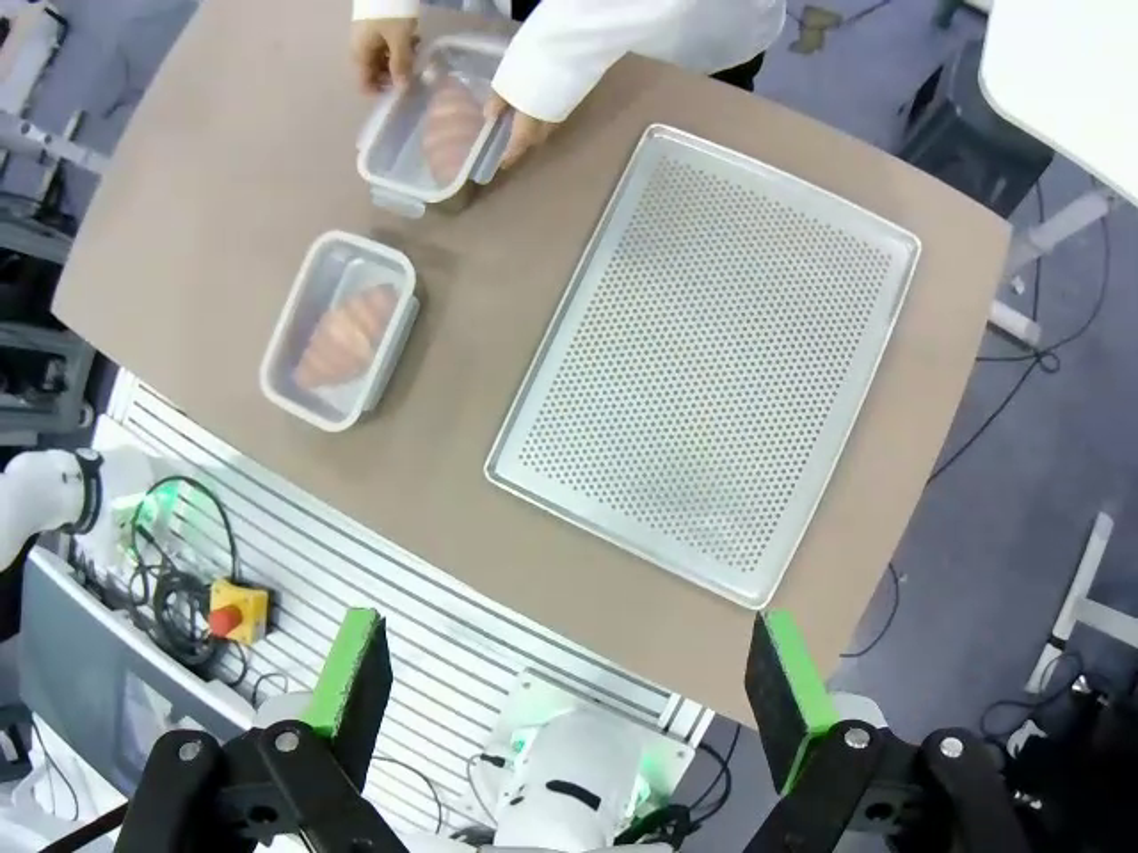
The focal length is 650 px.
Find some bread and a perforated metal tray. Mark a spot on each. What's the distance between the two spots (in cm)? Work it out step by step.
Bread: pixel (345, 338), depth ~ 63.2 cm
Perforated metal tray: pixel (681, 418), depth ~ 61.2 cm
Difference in the image plane ~ 34.8 cm
Depth difference = 63.2 - 61.2 = 2.0 cm
Distance = sqrt(difference in the image plane**2 + depth difference**2) = sqrt(34.8**2 + 2.0**2) = 34.9 cm
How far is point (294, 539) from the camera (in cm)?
83.5
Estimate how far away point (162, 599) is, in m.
0.85
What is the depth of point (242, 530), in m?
0.85
